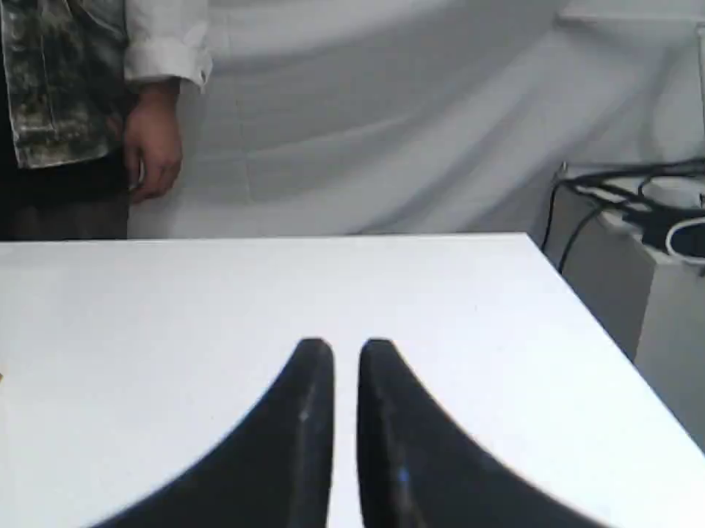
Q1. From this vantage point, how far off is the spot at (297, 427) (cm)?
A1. 8.4

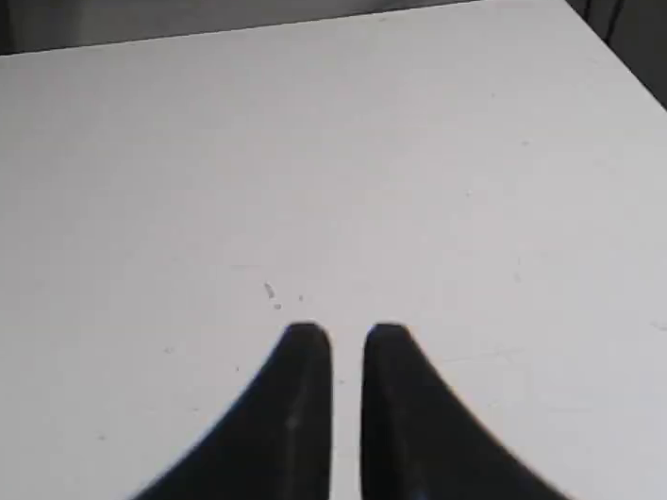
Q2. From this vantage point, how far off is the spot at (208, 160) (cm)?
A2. 51.4

